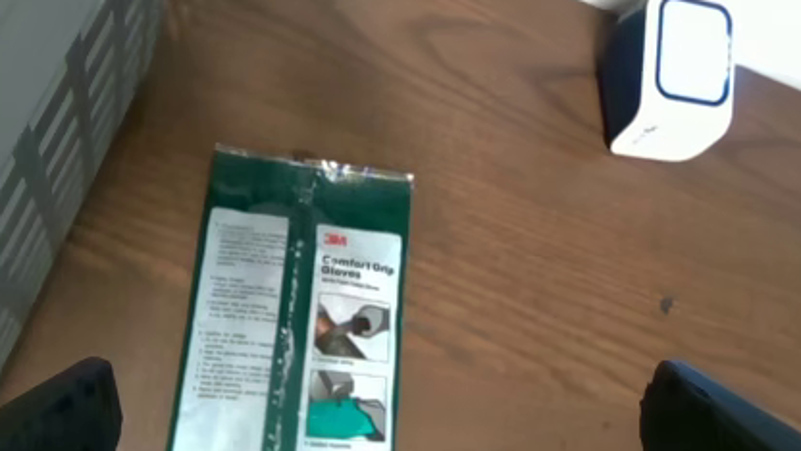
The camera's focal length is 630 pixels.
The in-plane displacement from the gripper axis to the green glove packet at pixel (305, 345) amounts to 1.8 inches left and 8.1 inches down.
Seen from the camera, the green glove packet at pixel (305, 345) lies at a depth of 15.9 inches.
